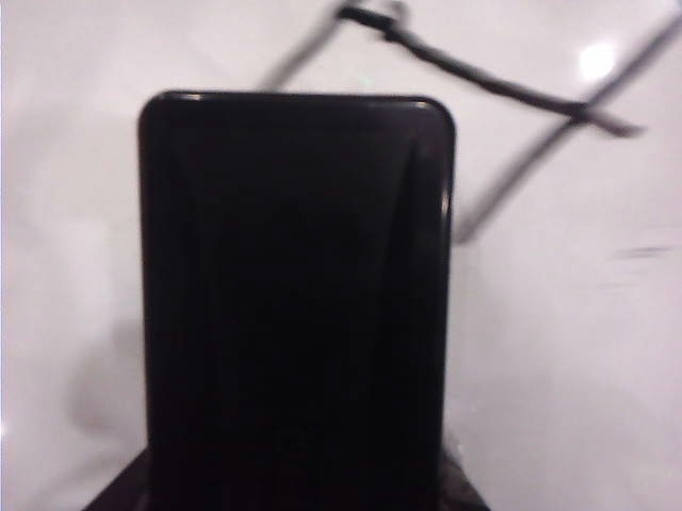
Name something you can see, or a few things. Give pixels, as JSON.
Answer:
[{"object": "whiteboard", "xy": [86, 213]}]

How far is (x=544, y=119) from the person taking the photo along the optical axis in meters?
0.142
